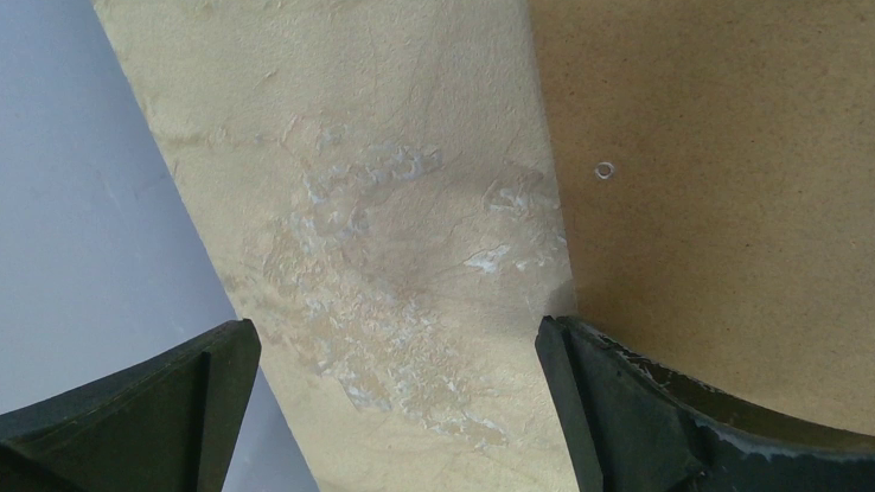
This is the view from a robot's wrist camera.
Distance of the brown backing board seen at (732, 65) from the lens (mm)? A rough figure will do. Spell it out. one hundred two millimetres
State whether the brown backing board appears left or right of the gripper. right
